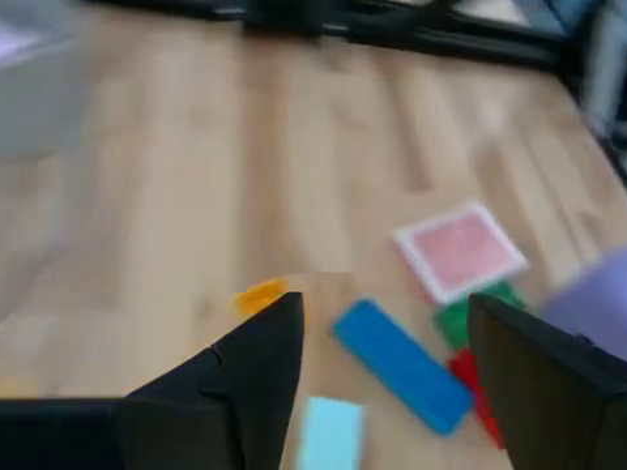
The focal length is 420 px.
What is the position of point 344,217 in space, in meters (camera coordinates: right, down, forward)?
(0.025, -0.014, 0.337)

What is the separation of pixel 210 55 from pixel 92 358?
296 millimetres

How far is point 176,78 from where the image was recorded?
0.392m

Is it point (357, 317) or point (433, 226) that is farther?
point (433, 226)

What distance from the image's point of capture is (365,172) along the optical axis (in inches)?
14.48

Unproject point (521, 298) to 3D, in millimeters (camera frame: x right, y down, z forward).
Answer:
(166, 50, 321)

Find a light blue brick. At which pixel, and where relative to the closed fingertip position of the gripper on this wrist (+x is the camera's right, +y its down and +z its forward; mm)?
[328, 431], offset (-12, 89, 126)

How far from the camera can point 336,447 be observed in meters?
0.230

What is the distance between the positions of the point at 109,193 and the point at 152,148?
0.052 m

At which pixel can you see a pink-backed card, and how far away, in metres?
[459,248], 0.317 metres

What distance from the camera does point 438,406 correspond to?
252 millimetres

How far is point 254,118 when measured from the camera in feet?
1.250

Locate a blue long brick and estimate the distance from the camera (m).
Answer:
(402, 366), 0.266 m

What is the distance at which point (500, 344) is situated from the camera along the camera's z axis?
0.274 feet

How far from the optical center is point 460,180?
1.258 feet

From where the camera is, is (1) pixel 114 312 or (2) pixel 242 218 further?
(2) pixel 242 218

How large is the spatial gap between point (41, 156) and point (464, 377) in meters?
0.334

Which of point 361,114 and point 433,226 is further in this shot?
point 361,114

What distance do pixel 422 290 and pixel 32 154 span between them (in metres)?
0.298

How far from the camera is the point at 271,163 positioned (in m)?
0.355
